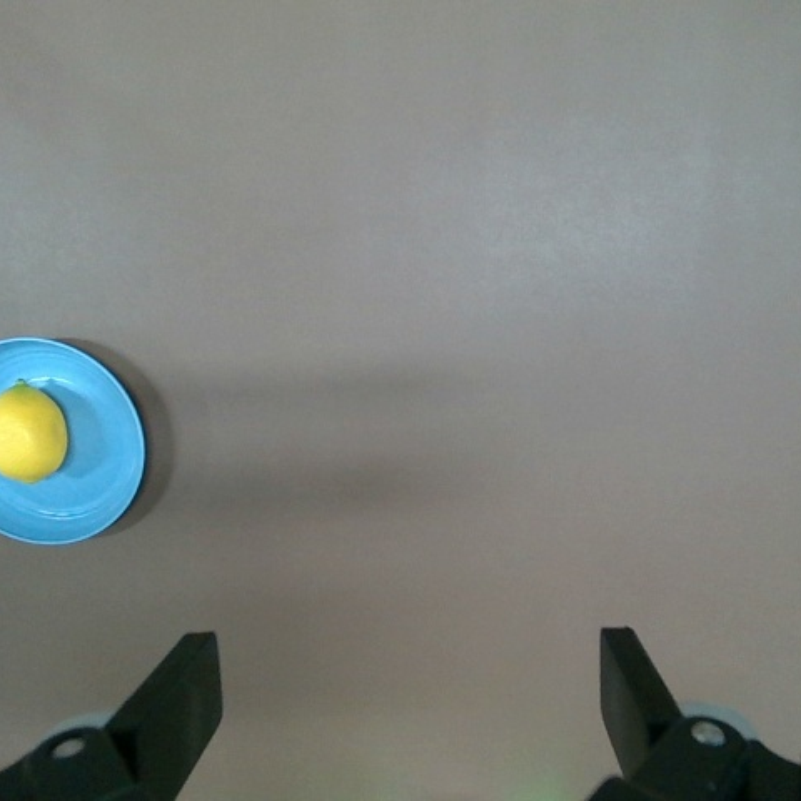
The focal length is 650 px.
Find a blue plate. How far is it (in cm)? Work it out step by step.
Position in the image: (74, 504)
Edge pixels: (38, 339), (38, 543)
Apparent span = 543 - 339 = 204 px
Physical span ≈ 19.7 cm
Distance = focal length · physical span / apparent span = 650 · 19.7 / 204 = 62.8 cm
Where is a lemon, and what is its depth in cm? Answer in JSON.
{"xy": [25, 434], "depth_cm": 56.1}
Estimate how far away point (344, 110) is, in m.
0.57
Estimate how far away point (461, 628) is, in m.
0.65
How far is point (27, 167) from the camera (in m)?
0.58
